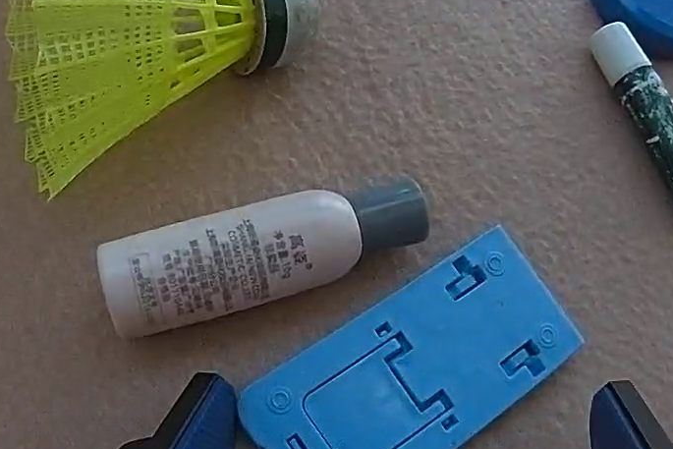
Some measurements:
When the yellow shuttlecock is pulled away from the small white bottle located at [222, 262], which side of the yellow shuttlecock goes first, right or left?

left

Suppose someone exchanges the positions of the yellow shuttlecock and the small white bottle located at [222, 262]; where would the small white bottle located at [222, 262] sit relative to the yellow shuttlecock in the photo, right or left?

left

